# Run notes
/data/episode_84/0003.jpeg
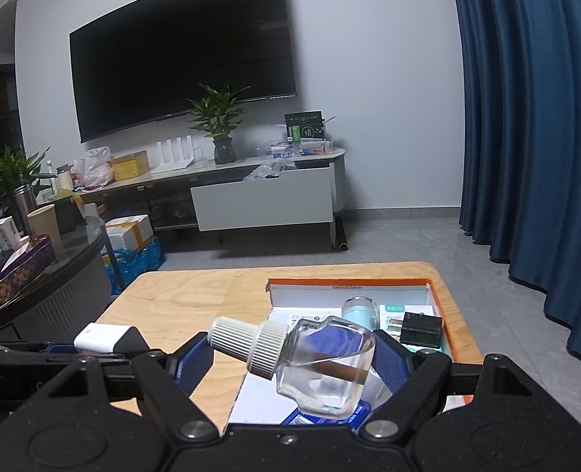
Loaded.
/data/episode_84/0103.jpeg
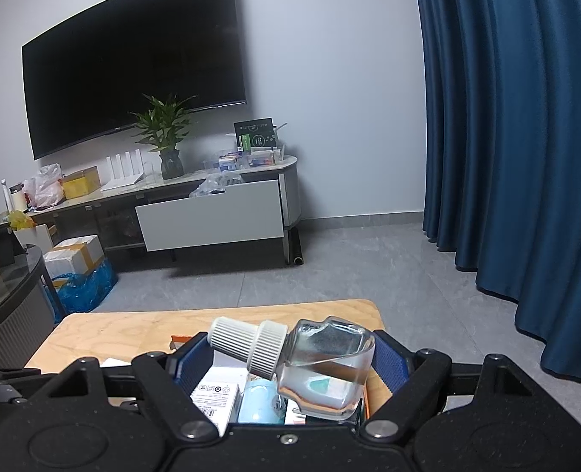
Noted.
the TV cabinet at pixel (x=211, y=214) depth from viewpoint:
127.1 cm.
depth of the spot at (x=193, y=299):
120.6 cm.
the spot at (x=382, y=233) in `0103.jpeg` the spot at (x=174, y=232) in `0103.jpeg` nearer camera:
The spot at (x=174, y=232) in `0103.jpeg`.
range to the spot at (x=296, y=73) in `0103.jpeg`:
147.0 cm.
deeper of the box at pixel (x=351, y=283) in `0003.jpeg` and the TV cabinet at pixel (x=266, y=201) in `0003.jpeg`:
The TV cabinet.
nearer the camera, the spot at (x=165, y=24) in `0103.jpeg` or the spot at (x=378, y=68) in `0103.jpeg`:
The spot at (x=165, y=24) in `0103.jpeg`.
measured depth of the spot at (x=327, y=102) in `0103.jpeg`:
152.9 cm.
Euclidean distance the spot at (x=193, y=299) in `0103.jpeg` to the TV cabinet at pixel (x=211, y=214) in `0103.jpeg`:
35.1 cm.
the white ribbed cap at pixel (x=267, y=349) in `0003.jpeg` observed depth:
10.5 cm.
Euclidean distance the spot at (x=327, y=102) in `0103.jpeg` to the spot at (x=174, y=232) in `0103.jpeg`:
98.9 cm.
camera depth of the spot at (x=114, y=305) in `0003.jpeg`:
49.2 cm.
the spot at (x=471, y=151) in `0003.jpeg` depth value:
134.3 cm.
